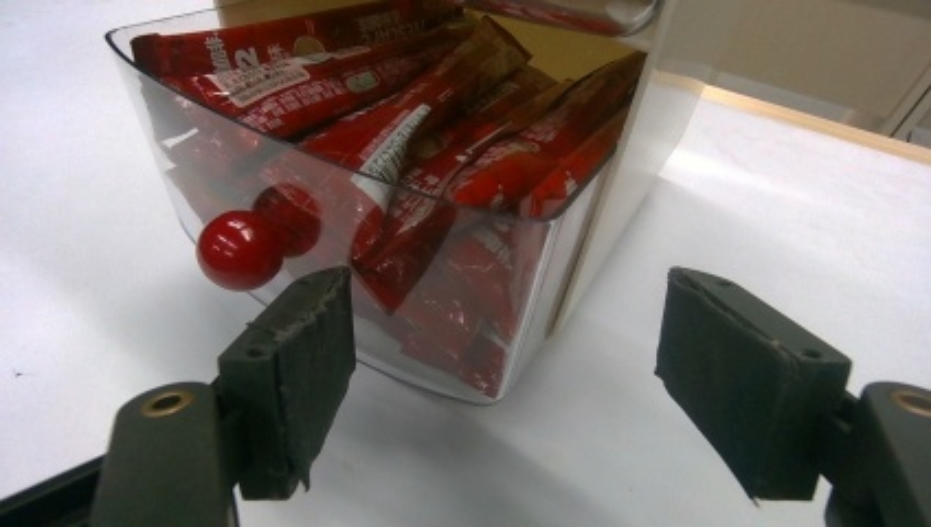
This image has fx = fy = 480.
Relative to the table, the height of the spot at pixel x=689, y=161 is 0.000 meters.
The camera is 0.129 meters above the table.
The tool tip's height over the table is 0.049 meters.
